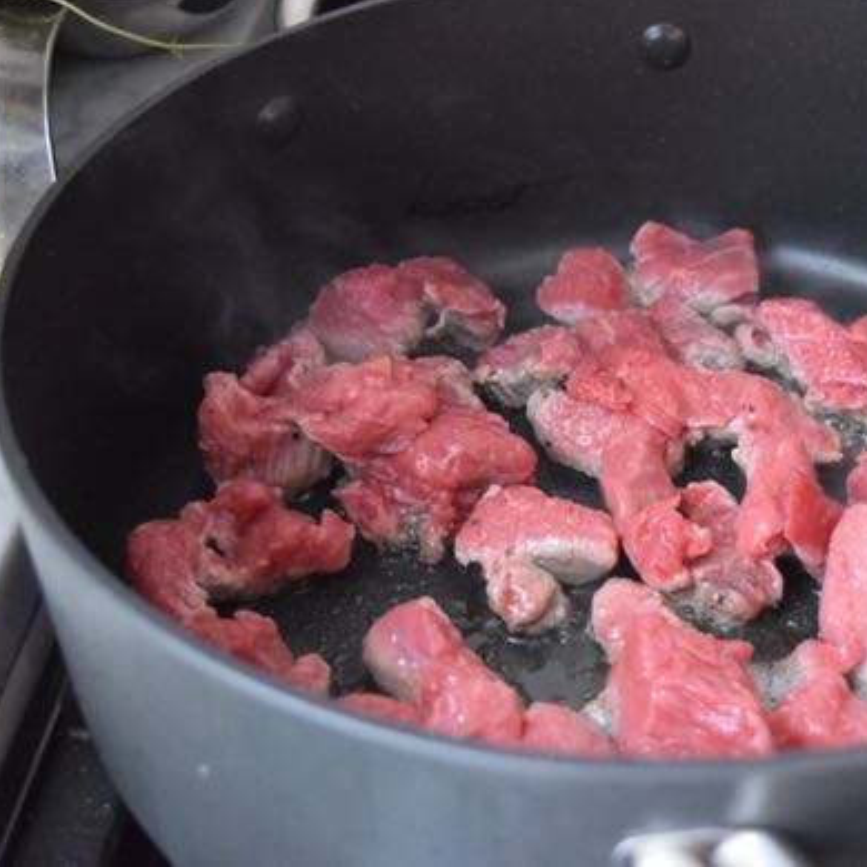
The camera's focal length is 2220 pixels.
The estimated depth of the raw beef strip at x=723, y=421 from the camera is 58.7 centimeters.
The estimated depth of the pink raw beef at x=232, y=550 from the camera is 54.2 centimeters.
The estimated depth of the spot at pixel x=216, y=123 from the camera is 56.7 centimeters.
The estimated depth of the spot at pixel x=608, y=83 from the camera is 62.3 centimeters.
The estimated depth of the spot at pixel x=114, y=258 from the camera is 54.4 centimeters.
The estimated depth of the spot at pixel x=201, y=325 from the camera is 58.7 centimeters.
